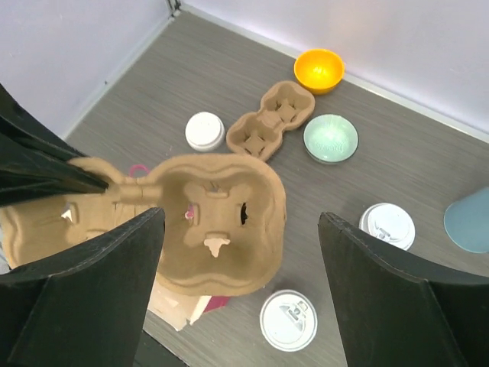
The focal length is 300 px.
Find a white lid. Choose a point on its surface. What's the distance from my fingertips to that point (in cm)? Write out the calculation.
Where the fingertips would meet: at (240, 219), depth: about 14.9 cm
White lid: at (287, 315), depth: about 46.1 cm
Ahead = object depth - fingertip depth = 46.1 - 14.9 = 31.2 cm
Right of the fingertips: about 6.8 cm
Down from the fingertips: about 18.7 cm
Straight-line distance = sqrt(ahead^2 + right^2 + down^2) = sqrt(31.2^2 + 6.8^2 + 18.7^2) = 37.0 cm
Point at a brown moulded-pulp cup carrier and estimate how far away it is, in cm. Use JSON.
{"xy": [255, 135], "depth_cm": 67.0}
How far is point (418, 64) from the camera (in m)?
0.626
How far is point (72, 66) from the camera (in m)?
0.723
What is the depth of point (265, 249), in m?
0.217
